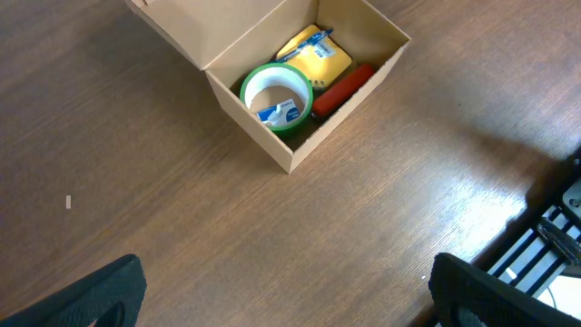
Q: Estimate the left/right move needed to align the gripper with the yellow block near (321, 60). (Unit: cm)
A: Roughly 4.2 cm to the right.
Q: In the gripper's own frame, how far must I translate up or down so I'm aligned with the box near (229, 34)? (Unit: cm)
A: The up/down offset of the box near (229, 34) from the tool axis, in the tool frame, is 5.7 cm up.
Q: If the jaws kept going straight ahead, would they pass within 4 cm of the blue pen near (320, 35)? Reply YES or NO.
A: NO
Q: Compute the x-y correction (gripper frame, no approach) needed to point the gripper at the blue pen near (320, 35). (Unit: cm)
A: It's 4.0 cm to the right and 5.2 cm up in the gripper's frame.
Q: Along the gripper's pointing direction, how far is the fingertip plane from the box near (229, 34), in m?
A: The box near (229, 34) is 0.285 m ahead.
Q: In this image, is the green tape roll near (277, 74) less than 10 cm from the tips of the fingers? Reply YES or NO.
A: NO
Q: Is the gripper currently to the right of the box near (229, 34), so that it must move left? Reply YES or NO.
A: YES
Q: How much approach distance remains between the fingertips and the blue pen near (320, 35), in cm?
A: Something like 37.2 cm.
